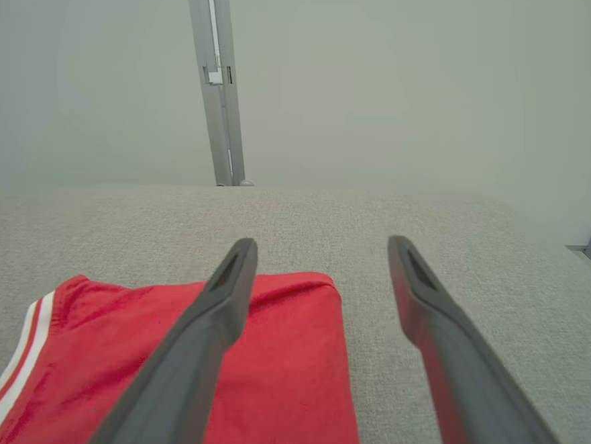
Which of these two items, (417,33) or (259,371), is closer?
(259,371)

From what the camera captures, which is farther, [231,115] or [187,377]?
[231,115]

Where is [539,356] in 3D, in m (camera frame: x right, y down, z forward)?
(0.181, 0.100, 0.233)

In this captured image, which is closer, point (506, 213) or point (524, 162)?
point (506, 213)

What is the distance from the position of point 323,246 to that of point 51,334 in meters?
0.235

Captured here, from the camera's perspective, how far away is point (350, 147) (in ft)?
2.546

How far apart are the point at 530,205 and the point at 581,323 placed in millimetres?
673

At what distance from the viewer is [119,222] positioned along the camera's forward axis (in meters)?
0.388

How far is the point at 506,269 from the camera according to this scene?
322 millimetres

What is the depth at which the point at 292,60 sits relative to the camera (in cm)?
69.4

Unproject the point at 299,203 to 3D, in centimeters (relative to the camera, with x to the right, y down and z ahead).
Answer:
(0.6, -2.5, 44.0)

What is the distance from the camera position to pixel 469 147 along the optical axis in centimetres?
75.2

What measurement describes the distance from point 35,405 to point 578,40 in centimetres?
97.1

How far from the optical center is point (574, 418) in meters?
0.196

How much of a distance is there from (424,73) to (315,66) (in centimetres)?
23.2

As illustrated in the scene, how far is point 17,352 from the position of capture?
0.212 metres

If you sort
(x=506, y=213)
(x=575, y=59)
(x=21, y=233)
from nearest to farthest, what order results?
(x=21, y=233)
(x=506, y=213)
(x=575, y=59)

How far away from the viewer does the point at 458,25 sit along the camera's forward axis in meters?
0.636

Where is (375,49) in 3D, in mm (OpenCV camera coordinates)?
(165, -356, 670)

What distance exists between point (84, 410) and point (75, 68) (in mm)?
782

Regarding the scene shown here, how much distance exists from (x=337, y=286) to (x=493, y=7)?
67.4cm

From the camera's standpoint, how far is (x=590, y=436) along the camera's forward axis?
187 mm

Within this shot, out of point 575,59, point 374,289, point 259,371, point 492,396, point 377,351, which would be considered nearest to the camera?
point 492,396
